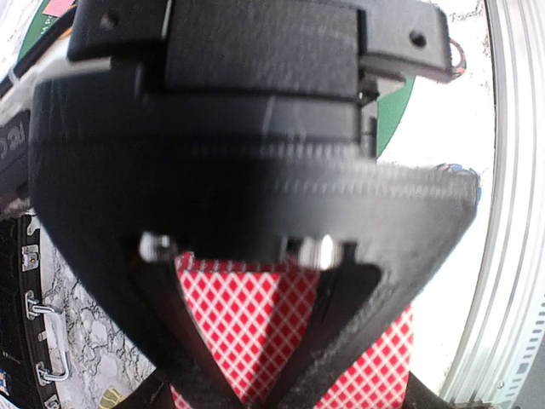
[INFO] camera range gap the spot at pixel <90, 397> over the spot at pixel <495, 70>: 3.9 cm
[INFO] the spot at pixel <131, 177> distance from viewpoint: 3.1 cm
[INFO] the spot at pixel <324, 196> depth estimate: 3.3 cm
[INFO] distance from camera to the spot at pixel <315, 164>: 3.2 cm
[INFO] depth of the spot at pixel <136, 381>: 24.4 cm
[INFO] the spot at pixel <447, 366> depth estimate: 22.6 cm
